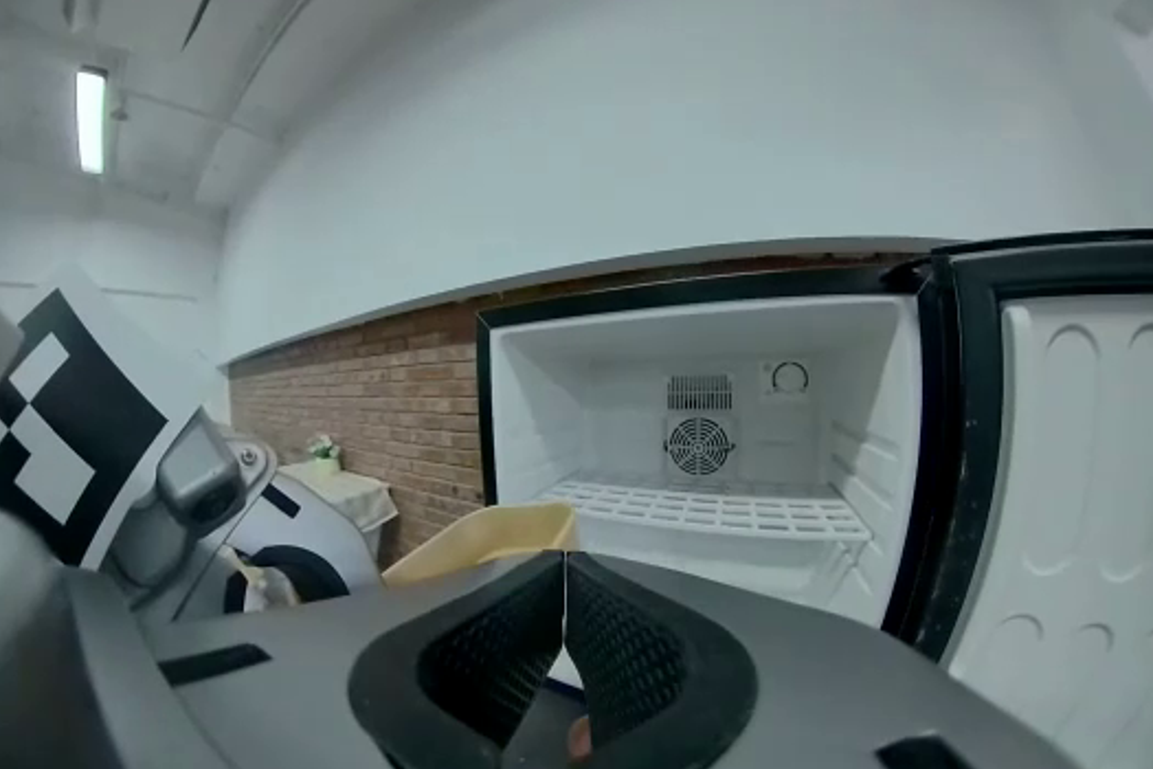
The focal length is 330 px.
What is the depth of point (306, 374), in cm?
156.7
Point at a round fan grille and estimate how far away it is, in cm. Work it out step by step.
Position in the image: (699, 444)
Opposite edges: (677, 425), (719, 467)
Size in pixels = √((719 - 677)² + (467 - 425)²) = 59 px
Physical size ≈ 8.3 cm
Depth = focal length · physical size / size in pixels = 330 · 8.3 / 59 = 46.4 cm
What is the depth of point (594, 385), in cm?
51.9
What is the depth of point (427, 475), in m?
1.16
